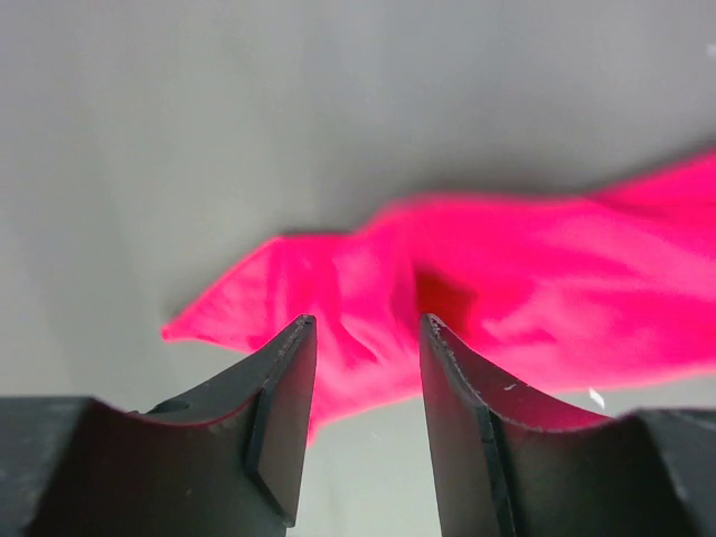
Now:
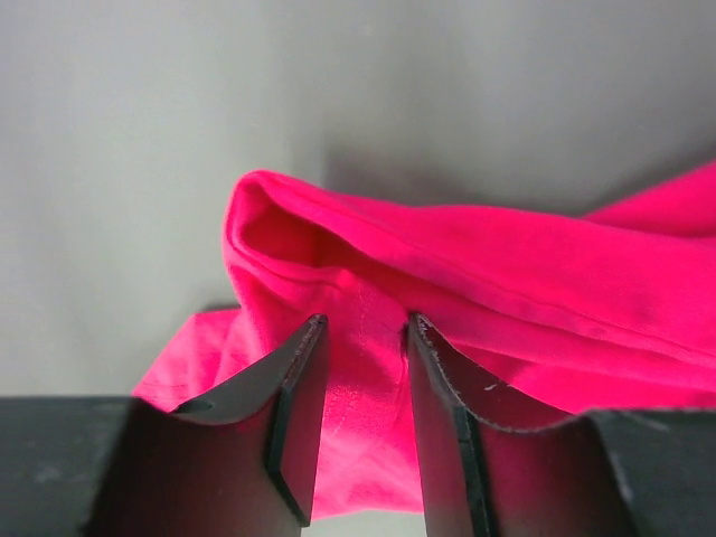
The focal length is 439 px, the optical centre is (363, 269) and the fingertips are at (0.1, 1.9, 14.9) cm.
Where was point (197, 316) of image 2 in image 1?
[280, 238]
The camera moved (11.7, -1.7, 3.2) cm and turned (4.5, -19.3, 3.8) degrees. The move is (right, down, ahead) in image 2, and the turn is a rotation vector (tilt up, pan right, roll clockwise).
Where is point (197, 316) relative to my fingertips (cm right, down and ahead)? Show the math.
Match in image 1: (280, 238)
Lens distortion: small
Corrected for the turn = (280, 238) rotated by (-4.5, 19.3, -3.8) degrees = (429, 274)
Shift in x = 429 - 197 = 232 px
Pixels from centre = 429 - 363 = 66 px
Depth = (focal length * move right - pixels from centre * move ahead) / shift = (439 * 11.7 - 66 * 3.2) / 232 = (5136.3 - 211.2) / 232 = 4925.1 / 232 = 21.2 cm
Right of the camera = (x - centre x) * depth / focal length = (197 - 363) * 21.2 / 439 = -8.0 cm
Down from the camera = (y - centre y) * depth / focal length = (316 - 269) * 21.2 / 439 = 2.3 cm
From the fingertips = (right, down, depth) - fingertips = (-8.0, 2.3, 21.2) - (0.1, 1.9, 14.9) = (-8.1, 0.4, 6.3) cm
Between the fingers? no
